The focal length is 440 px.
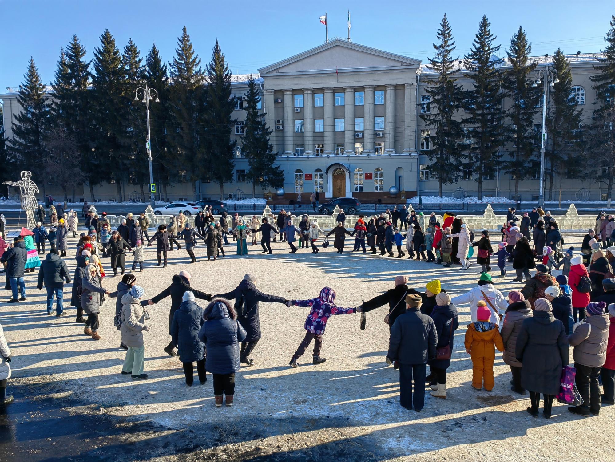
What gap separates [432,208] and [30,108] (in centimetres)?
4996

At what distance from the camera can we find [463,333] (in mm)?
9164

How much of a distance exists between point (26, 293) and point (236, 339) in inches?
392

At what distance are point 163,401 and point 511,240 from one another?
12507mm

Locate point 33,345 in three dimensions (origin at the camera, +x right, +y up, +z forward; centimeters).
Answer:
(-544, -227, 883)

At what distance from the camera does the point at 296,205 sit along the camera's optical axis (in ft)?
152

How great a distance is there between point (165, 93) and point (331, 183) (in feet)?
70.8

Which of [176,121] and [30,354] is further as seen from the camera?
[176,121]

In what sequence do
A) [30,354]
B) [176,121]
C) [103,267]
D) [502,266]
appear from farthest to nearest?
[176,121] > [103,267] > [502,266] > [30,354]

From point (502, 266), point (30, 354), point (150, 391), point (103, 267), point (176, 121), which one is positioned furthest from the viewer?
point (176, 121)

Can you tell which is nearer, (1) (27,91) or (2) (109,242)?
(2) (109,242)

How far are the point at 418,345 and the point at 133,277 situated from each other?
484 centimetres

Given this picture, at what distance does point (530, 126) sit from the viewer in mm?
46719

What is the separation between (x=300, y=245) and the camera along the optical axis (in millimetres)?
20922

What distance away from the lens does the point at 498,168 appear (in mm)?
47656

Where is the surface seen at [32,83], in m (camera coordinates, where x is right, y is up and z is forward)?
(-33.84, 18.08, 54.53)

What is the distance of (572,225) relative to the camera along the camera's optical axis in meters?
25.1

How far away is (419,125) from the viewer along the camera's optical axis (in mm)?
50969

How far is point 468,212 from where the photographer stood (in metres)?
35.5

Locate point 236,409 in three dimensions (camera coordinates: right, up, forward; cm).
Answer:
(-100, -248, 620)

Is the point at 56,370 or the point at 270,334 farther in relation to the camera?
the point at 270,334

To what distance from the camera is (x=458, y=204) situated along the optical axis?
1613 inches

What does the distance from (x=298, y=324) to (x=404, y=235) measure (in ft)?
45.7
